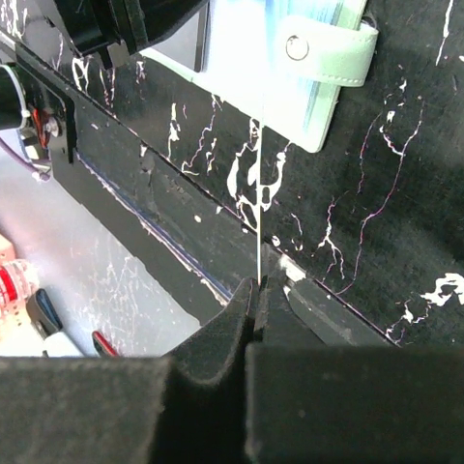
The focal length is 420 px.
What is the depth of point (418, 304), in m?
0.20
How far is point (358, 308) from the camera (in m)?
0.23
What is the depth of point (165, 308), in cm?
38.8
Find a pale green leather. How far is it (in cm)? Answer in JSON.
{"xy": [325, 52], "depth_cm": 16.4}
